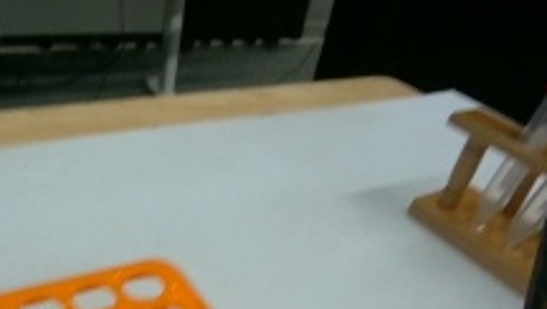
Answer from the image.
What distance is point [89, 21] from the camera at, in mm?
It's about 1771 millimetres away.

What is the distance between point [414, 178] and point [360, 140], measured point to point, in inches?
Around 2.7 inches.

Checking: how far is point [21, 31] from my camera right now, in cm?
165.6 centimetres.

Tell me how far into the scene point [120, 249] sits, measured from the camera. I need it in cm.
Point [120, 249] sits about 32.0 centimetres away.

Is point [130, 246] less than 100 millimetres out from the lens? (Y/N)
N.

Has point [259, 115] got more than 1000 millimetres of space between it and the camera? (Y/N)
N.

